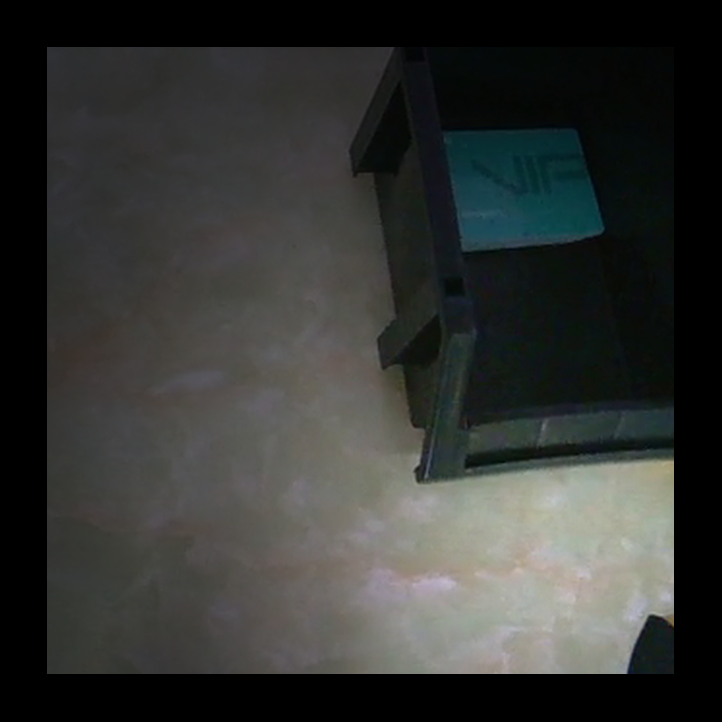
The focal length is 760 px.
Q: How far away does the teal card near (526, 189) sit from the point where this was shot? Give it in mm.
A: In camera coordinates, the teal card near (526, 189) has a depth of 338 mm.
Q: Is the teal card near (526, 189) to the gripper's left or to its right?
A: To reach the teal card near (526, 189), the hand has to go right.
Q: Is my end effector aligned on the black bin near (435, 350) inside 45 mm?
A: no
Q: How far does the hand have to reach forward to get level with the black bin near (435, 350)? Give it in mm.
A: The approach depth from the fingertips to the black bin near (435, 350) is about 167 mm.
